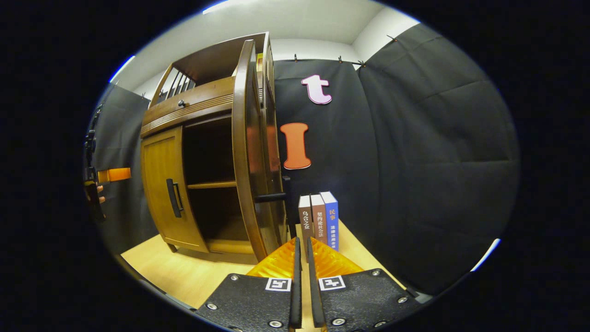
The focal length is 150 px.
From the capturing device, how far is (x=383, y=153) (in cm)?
88.1

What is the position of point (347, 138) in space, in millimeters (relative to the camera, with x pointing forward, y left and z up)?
(930, -341, 240)

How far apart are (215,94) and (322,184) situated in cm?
82.2

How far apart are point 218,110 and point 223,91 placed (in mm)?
85

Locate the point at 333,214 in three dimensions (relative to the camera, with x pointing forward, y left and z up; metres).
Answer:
(0.457, -0.120, -0.167)

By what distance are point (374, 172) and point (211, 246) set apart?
1059 mm

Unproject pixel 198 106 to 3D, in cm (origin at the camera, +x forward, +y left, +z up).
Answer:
(36.1, 31.9, 23.4)

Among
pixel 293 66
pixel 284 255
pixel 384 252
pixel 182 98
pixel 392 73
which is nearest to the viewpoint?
pixel 284 255

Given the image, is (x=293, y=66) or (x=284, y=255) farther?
(x=293, y=66)

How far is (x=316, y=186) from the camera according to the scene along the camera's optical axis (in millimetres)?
951

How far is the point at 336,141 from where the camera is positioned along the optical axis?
0.934m

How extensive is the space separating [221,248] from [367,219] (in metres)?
0.962

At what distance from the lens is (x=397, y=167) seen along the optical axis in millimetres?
761

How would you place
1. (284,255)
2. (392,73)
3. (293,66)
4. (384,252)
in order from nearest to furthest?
(284,255), (392,73), (384,252), (293,66)

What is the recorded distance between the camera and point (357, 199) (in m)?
0.945

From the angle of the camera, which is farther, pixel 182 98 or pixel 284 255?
pixel 182 98

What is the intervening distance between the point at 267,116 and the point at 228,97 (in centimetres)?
14.7

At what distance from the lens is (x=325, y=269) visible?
0.073m

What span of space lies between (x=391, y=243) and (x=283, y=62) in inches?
70.72

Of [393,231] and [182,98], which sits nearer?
[182,98]

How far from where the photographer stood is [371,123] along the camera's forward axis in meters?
0.919

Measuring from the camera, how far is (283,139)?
3.071 feet

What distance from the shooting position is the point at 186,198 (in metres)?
0.388
